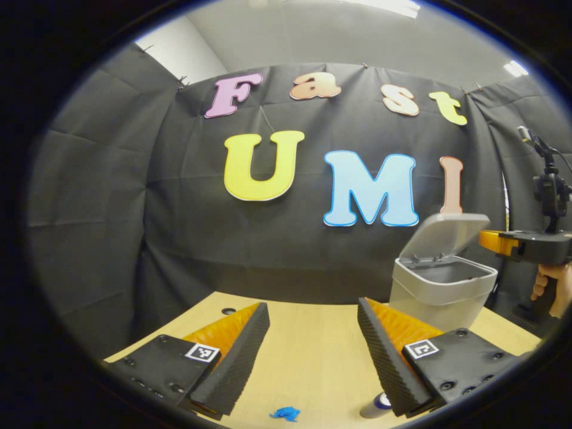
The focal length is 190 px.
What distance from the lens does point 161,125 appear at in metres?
0.886

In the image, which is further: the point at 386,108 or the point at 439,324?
the point at 386,108

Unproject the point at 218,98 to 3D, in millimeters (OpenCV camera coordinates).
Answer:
(-399, -728, 831)

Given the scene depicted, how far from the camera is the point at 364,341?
16.40 inches

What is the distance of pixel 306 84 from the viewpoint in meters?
0.752

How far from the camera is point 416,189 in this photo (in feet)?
2.125

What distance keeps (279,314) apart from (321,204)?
508 millimetres

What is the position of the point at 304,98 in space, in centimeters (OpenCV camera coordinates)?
(6.7, -63.2, 75.0)

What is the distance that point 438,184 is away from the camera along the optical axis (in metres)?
0.630

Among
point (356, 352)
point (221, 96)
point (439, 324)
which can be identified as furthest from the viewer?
point (221, 96)

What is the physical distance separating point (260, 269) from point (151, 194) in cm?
75.5

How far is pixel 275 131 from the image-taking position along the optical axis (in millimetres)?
765

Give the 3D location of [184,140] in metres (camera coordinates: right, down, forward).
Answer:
(-0.551, -0.441, 0.843)

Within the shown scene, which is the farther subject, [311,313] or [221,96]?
[221,96]

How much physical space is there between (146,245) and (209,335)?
108.2cm

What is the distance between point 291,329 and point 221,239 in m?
0.490

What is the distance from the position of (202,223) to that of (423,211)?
952 millimetres

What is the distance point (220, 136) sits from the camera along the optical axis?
808 millimetres

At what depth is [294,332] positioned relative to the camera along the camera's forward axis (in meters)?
0.506

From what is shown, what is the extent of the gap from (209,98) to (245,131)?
428 mm

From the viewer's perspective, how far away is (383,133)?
0.681 metres

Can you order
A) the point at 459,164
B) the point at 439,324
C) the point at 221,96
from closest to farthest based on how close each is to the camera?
the point at 439,324
the point at 459,164
the point at 221,96
